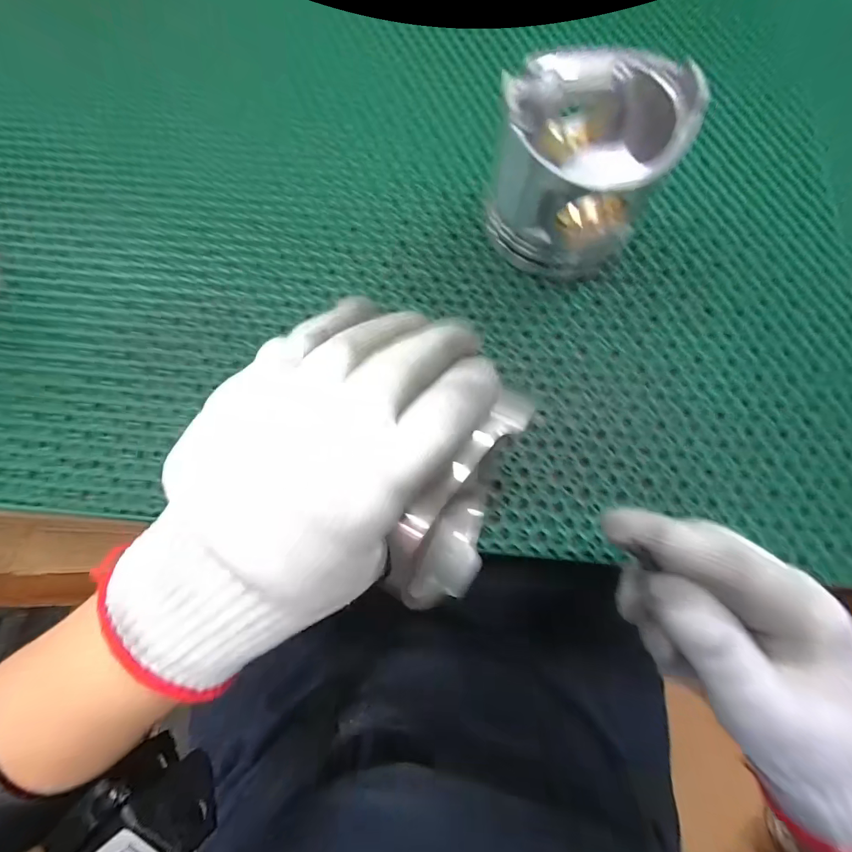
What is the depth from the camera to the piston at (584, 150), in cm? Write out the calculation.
Opposite edges: (581, 48), (581, 278)
Real size across the view ≈ 16.0 cm
Apparent size = 278 − 48 = 230 px
Focal length ≈ 400 px
Depth = focal length × real size / apparent size = 400 × 16.0 / 230 = 27.8 cm
